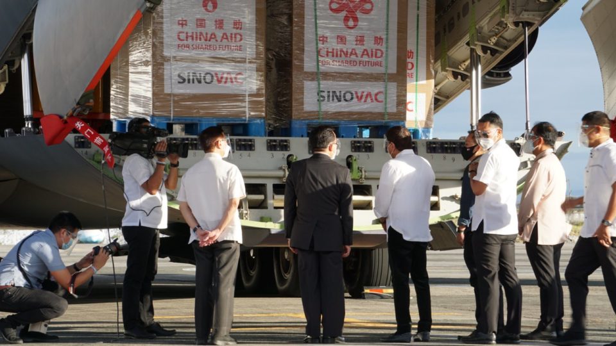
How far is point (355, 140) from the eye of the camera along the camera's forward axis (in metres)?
19.1

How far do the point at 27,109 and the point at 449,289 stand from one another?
8.61 m

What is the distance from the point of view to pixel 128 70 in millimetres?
18834

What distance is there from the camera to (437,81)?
24050mm

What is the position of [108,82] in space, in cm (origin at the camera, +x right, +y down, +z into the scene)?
(-226, -102, 2118)

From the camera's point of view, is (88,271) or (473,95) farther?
(473,95)

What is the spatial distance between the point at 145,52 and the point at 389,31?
2708 mm

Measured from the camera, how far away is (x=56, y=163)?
64.4 feet

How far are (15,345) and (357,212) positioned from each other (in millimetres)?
5941

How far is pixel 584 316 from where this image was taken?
14.1m

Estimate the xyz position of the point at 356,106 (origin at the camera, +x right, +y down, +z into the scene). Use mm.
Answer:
(509, -697, 19696)

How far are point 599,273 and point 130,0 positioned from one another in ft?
70.1

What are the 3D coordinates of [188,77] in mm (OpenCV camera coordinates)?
(-1204, -959, 18876)

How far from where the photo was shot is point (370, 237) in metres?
19.7

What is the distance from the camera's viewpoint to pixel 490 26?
20851 millimetres

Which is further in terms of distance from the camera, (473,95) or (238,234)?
(473,95)

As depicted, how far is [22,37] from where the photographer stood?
20.9 metres

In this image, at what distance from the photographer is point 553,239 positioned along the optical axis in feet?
49.5

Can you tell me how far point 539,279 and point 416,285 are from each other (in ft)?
3.44

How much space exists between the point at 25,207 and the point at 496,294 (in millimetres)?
11726

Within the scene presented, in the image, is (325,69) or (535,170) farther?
(325,69)
